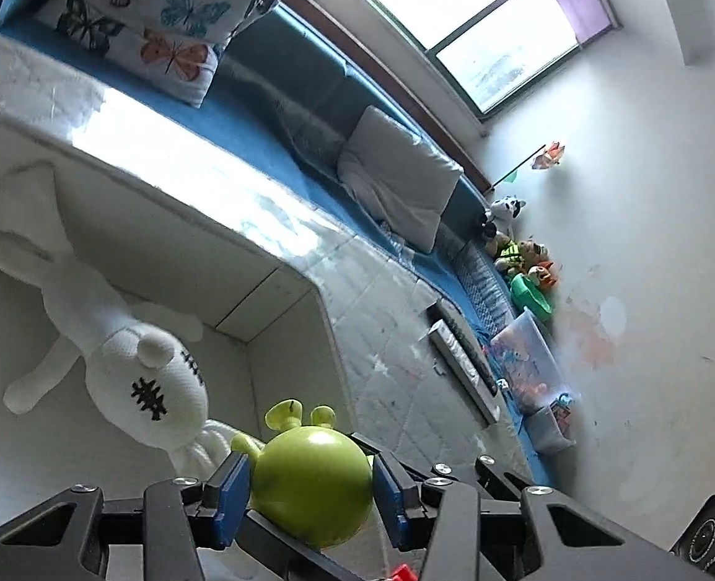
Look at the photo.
Distance (the surface at (46,419), the surface at (434,265)) (mm): 1999
the surface at (589,65) depth value (mm): 2530
the surface at (537,148) camera depth (mm): 2594
the surface at (391,428) / the surface at (537,148) distance (mm): 2648
